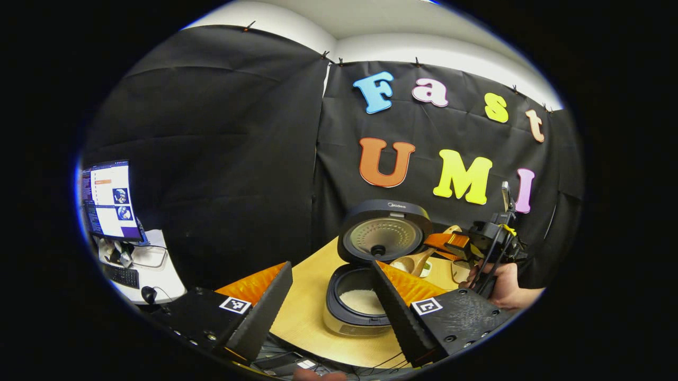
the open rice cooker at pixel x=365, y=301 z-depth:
37.0 centimeters
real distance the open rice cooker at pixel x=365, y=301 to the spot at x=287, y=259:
79.8 centimeters
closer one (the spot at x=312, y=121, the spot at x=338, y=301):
the spot at x=338, y=301
